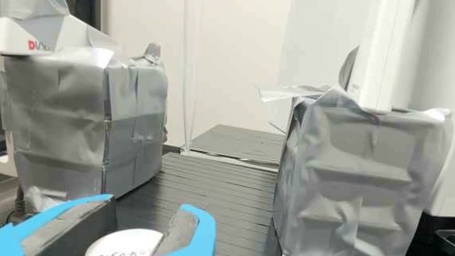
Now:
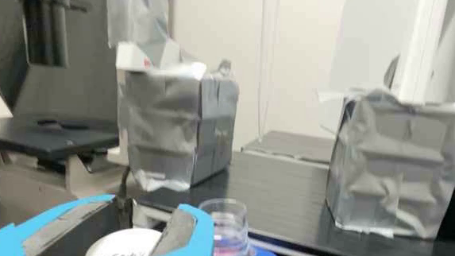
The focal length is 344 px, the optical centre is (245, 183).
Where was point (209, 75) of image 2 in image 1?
[121, 63]
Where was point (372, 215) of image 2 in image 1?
[327, 246]
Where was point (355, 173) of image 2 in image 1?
[305, 196]
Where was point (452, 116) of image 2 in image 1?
[422, 126]
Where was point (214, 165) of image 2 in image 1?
[136, 177]
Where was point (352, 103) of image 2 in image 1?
[302, 108]
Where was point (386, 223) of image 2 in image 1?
[342, 254]
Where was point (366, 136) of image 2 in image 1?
[319, 150]
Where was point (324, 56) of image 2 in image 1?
[275, 44]
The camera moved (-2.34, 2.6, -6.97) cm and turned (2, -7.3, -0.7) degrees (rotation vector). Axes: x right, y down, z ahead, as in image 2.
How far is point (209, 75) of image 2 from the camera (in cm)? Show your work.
Same point in image 1: (121, 63)
Lens distortion: small
Without the rotation = (121, 63) rotated by (-2, 7.3, 0.7) degrees = (171, 79)
Disparity in x = 171 - 209 = -38 px
Pixels from centre = 171 - 245 = -74 px
Depth = (focal length * move right - pixels from centre * move ahead) / disparity = (344 * (-2.34) - (-74) * (-6.97)) / (-38) = (-804.96 - 515.78) / (-38) = -1320.74 / (-38) = 34.8 cm
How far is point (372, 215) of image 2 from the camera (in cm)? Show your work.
Same point in image 1: (327, 246)
Lens distortion: small
Without the rotation = (327, 246) rotated by (-2, 7.3, 0.7) degrees = (375, 263)
Disparity in y = 263 - 215 = 48 px
Pixels from centre = 263 - 183 = 80 px
Depth = (focal length * move down - pixels from centre * move ahead) / disparity = (344 * 2.6 - 80 * (-6.97)) / 48 = (894.4 - (-557.6)) / 48 = 1452 / 48 = 30.2 cm
